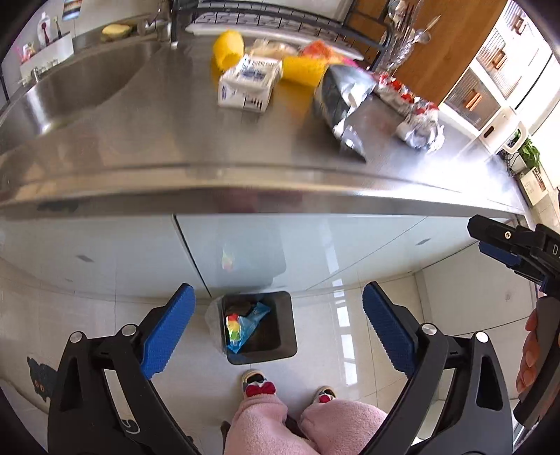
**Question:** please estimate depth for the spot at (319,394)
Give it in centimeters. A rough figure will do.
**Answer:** 70 centimeters

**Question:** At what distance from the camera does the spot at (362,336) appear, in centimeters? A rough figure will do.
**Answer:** 89 centimeters

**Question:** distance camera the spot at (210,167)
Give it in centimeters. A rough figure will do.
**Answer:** 14 centimeters

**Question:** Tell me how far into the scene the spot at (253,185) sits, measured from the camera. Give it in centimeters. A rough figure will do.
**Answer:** 14 centimeters

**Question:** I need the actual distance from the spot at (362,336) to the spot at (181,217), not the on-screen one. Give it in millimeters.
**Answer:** 1010 millimeters

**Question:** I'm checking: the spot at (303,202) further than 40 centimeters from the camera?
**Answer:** nope

